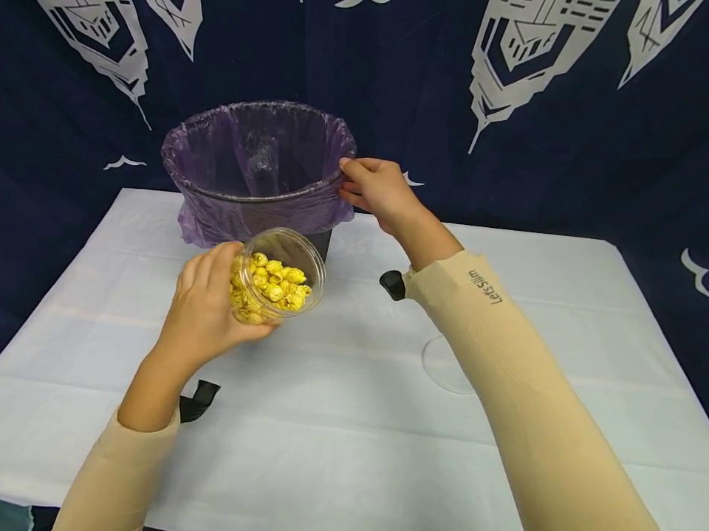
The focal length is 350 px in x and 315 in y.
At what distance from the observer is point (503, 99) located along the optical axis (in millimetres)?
535

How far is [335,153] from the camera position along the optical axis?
0.459 meters

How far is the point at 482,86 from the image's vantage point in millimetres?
528

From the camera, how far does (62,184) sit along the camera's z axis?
526 mm

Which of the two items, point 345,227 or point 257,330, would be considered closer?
point 257,330

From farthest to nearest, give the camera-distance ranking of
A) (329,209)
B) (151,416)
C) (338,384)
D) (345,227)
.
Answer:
(345,227)
(338,384)
(329,209)
(151,416)

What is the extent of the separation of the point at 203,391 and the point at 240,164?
368 millimetres

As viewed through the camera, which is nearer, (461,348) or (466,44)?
(461,348)

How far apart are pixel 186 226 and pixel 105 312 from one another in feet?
0.767

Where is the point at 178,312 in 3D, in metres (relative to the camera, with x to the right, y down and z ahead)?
(-0.162, 0.048, 0.305)

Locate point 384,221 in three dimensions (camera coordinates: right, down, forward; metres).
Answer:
(0.030, -0.050, 0.370)

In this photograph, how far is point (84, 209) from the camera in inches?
23.10

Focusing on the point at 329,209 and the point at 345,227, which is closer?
the point at 329,209

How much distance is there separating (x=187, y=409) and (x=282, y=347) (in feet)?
0.637

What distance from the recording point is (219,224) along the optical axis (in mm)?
408

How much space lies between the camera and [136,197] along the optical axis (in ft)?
2.296

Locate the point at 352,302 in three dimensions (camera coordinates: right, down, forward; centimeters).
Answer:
(-0.5, 7.0, 60.1)

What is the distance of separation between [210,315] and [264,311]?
0.073m

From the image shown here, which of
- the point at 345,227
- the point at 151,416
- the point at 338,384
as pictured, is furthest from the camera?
the point at 345,227

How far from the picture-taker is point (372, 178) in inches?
14.51

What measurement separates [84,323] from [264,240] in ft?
1.212

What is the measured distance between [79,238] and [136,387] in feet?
1.534

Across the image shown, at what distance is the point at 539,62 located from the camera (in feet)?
1.592
